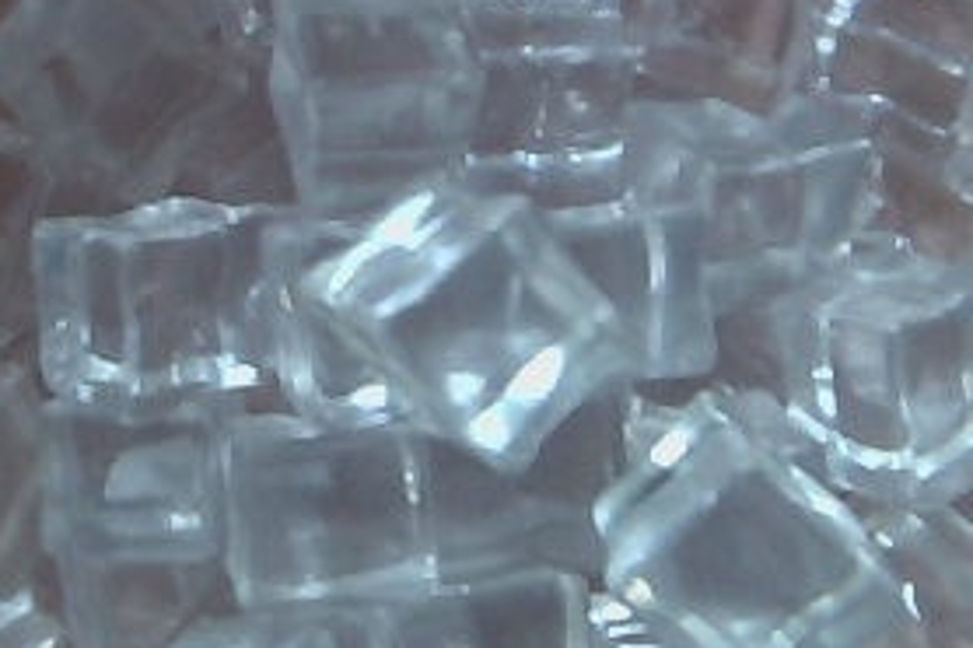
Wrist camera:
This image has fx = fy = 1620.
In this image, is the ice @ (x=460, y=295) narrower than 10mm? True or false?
false
